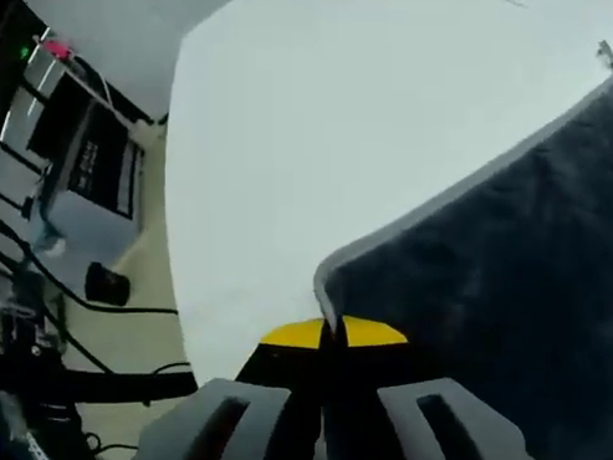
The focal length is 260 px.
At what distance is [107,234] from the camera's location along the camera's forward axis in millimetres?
1425

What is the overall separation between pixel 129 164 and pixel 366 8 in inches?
81.88

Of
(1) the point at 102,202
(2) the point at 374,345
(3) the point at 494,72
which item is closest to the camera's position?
(2) the point at 374,345

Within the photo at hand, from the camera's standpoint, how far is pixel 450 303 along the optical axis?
0.348ft

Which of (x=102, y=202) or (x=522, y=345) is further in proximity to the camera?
(x=102, y=202)

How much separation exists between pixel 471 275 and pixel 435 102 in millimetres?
120

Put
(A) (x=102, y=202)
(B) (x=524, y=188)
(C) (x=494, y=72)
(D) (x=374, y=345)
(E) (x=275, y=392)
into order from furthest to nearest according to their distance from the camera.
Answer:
(A) (x=102, y=202) → (C) (x=494, y=72) → (B) (x=524, y=188) → (D) (x=374, y=345) → (E) (x=275, y=392)

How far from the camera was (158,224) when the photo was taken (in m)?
1.516

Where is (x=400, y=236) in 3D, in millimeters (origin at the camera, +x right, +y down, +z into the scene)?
(48, 4, 129)

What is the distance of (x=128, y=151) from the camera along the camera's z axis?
1.705 meters

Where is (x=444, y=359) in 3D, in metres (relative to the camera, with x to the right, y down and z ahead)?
(0.060, 0.061, 0.097)

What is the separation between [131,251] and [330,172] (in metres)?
1.916

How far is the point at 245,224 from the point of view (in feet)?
0.620

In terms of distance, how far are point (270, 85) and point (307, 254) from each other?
0.180 meters

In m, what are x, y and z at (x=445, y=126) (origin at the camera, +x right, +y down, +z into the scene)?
(0.089, -0.066, 0.144)

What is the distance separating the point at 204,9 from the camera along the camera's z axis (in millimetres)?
1448

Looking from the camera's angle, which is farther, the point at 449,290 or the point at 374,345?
the point at 449,290

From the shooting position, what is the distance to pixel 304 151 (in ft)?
0.613

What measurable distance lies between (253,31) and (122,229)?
5.510 feet

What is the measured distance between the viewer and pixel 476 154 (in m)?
0.129

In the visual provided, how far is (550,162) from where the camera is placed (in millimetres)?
100

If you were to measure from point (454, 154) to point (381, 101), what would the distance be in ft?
0.230

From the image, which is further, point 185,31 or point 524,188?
point 185,31
